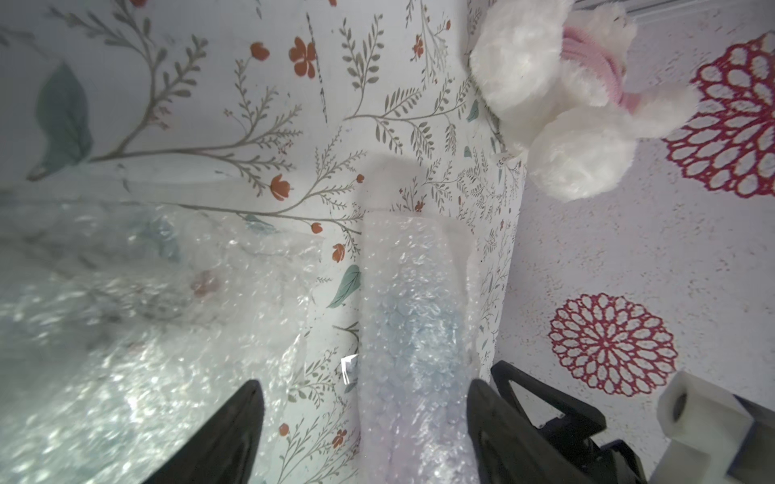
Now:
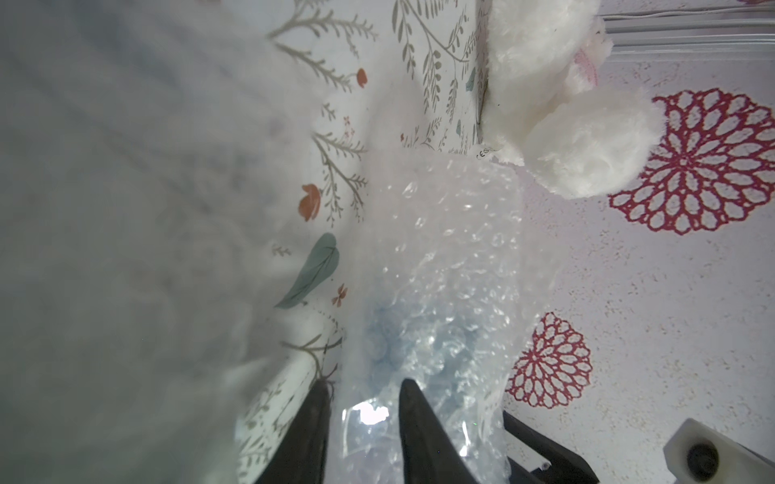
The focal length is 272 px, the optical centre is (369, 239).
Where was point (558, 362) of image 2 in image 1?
[635, 348]
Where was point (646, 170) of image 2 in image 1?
[726, 131]
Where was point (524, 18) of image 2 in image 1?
[495, 72]
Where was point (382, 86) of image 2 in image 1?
[376, 172]
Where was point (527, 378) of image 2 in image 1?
[600, 365]
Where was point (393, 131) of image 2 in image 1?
[390, 193]
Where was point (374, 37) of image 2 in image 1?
[365, 154]
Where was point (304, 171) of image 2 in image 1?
[332, 239]
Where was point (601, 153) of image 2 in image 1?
[576, 165]
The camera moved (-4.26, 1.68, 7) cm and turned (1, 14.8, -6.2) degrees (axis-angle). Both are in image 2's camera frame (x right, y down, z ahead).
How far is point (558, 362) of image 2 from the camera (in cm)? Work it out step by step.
Same point in image 1: (635, 348)
Lens distortion: small
Corrected for the turn = (635, 348) rotated by (-1, -14.8, 6.2) degrees = (514, 354)
Parallax in x = 514 - 558 = -44 px
Pixels from centre = 514 - 369 = 145 px
Depth = (focal length · move right - pixels from centre · move ahead) / parallax = (272 · (-4.26) - 145 · 7) / (-44) = (-1158.72 - 1015) / (-44) = -2173.72 / (-44) = 49.4 cm
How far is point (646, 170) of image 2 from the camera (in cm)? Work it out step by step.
Same point in image 1: (726, 131)
Lens distortion: small
Corrected for the turn = (726, 131) rotated by (-1, -14.8, 6.2) degrees = (586, 188)
Parallax in x = 586 - 646 = -60 px
Pixels from centre = 586 - 369 = 217 px
Depth = (focal length · move right - pixels from centre · move ahead) / parallax = (272 · (-4.26) - 217 · 7) / (-60) = (-1158.72 - 1519) / (-60) = -2677.72 / (-60) = 44.6 cm
